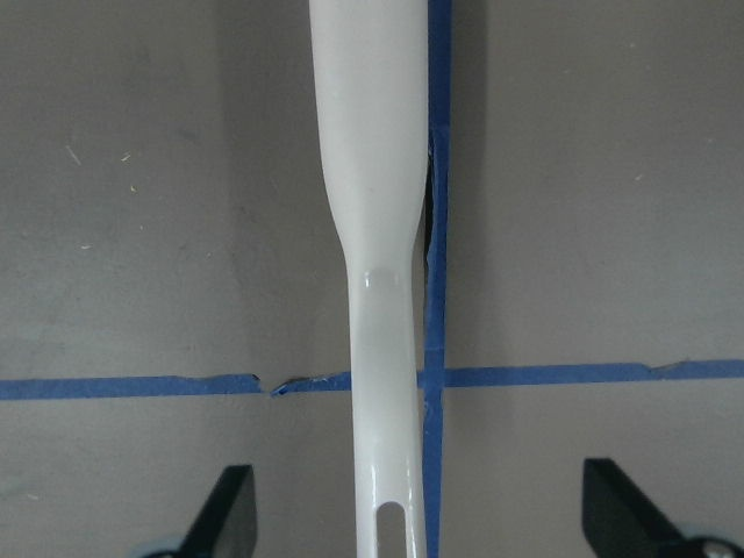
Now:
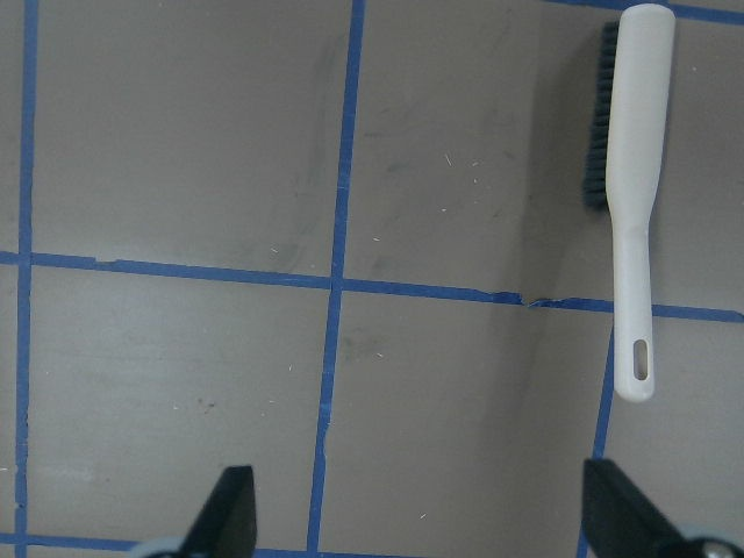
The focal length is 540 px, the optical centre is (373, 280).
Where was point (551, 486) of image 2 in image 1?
out of view
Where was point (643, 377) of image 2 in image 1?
out of view
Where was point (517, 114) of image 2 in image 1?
[188, 56]
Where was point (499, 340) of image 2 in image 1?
[231, 452]
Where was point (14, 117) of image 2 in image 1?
out of view
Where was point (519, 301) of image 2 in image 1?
[254, 388]
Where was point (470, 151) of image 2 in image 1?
[112, 135]
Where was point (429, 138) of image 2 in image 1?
[30, 119]
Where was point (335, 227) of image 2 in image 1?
out of view
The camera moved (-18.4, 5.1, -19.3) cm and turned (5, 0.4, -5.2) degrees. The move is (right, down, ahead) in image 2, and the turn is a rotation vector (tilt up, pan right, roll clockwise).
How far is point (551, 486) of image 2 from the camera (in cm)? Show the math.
In image 1: out of view, so can't triangulate
Estimated depth ≈ 46.8 cm
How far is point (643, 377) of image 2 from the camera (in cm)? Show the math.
In image 1: out of view, so can't triangulate
Estimated depth ≈ 36.6 cm
